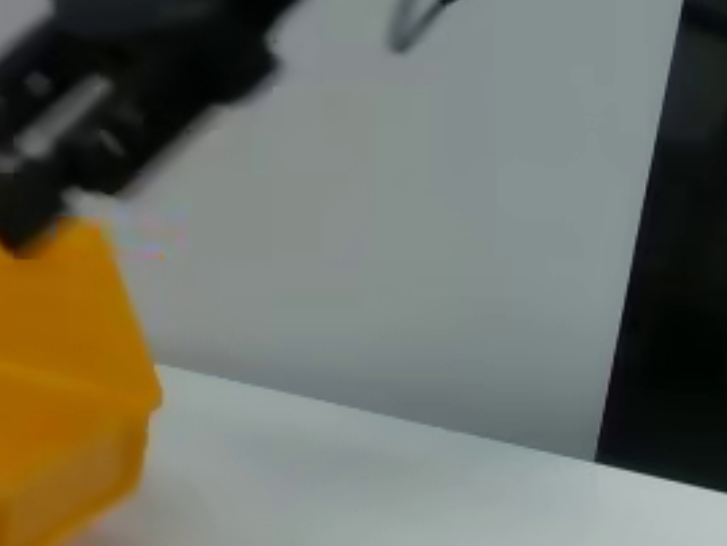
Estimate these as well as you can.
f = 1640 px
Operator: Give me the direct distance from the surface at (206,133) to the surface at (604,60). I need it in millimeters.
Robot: 212 mm
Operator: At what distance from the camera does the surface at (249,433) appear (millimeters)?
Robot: 787 mm
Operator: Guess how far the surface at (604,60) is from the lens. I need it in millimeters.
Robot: 852 mm
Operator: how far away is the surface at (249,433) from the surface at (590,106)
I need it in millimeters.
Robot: 247 mm
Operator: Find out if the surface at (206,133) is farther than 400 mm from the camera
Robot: yes
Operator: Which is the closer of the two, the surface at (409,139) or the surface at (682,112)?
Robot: the surface at (409,139)
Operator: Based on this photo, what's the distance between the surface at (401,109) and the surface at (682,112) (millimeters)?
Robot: 1508 mm
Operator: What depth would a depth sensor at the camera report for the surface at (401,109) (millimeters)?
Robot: 866 mm
